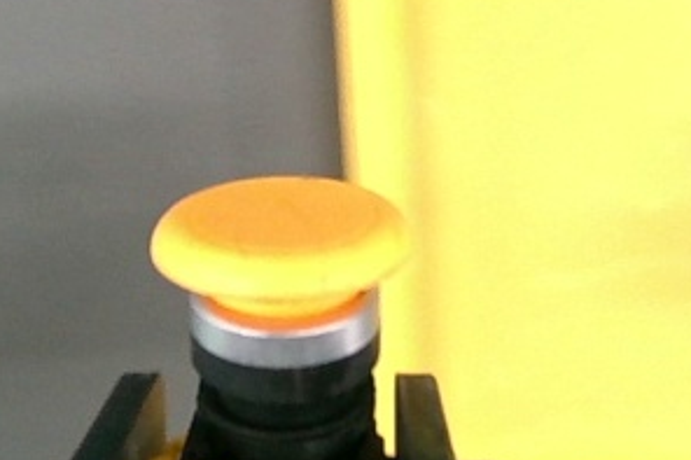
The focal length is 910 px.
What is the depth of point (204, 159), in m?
0.402
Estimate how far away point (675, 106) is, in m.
0.386
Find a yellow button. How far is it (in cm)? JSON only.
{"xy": [276, 248], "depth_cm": 13.3}
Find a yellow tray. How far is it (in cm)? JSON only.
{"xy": [680, 66], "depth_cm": 38.2}
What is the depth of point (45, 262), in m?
0.418
